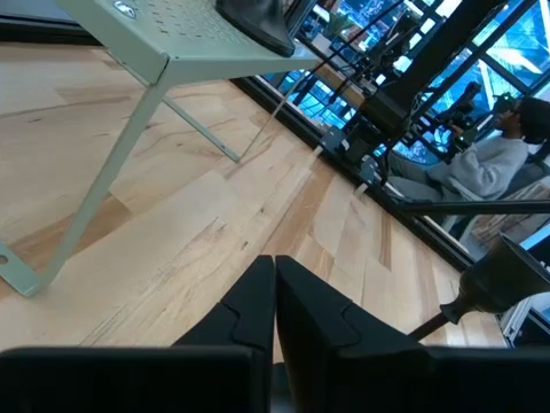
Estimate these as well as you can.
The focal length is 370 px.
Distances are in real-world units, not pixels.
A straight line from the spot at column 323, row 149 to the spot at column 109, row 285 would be 520 millimetres long.
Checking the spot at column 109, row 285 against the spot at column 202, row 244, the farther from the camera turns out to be the spot at column 202, row 244.
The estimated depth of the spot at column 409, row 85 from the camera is 624 millimetres.
